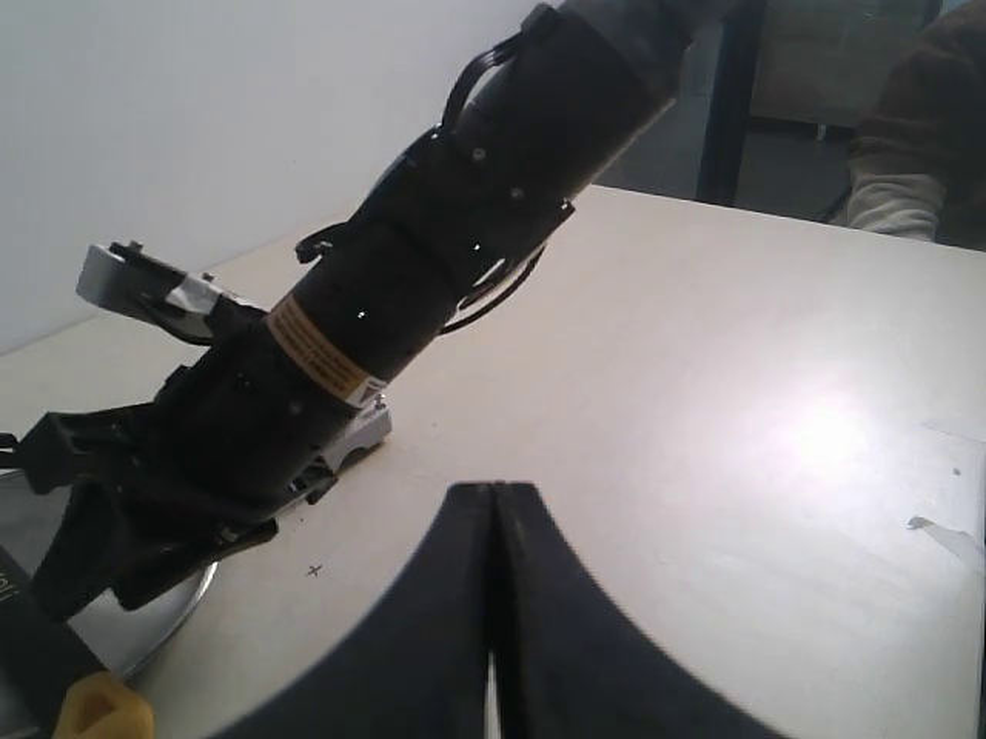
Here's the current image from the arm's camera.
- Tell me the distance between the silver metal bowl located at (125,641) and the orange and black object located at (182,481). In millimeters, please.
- 144 mm
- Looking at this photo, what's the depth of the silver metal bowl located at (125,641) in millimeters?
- 377 mm
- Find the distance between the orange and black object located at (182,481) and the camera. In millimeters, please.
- 289 mm
